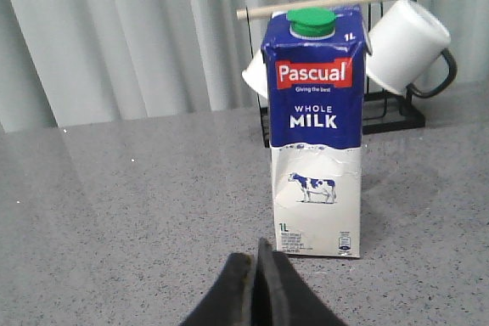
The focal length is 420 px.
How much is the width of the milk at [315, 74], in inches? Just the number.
2.6

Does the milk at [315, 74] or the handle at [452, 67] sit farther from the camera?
handle

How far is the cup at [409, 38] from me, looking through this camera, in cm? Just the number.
49.0

